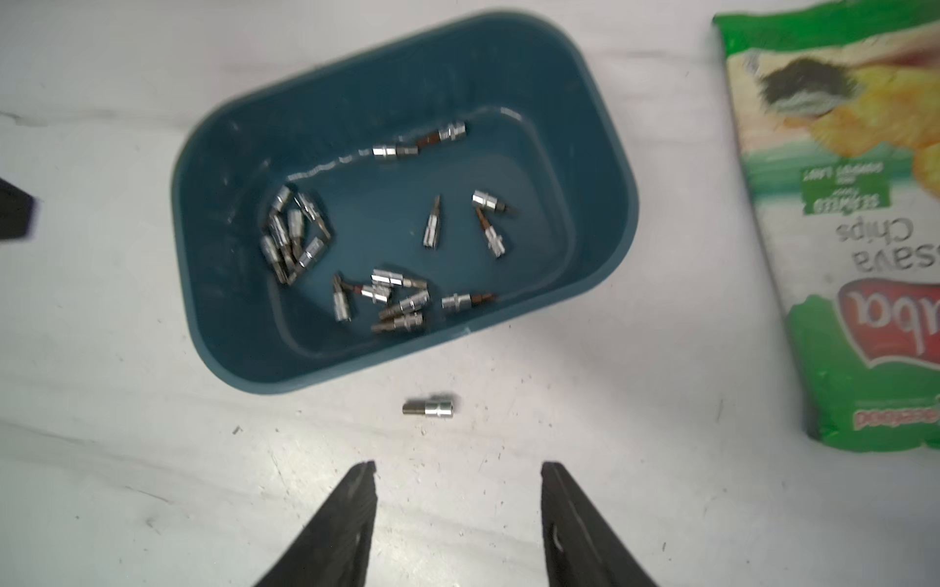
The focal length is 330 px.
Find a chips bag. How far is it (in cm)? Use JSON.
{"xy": [834, 70], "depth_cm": 23.6}
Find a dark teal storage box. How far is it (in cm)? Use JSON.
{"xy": [494, 70], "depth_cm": 22.3}
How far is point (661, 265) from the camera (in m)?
0.232
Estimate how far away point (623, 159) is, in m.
0.174
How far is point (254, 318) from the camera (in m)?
0.222
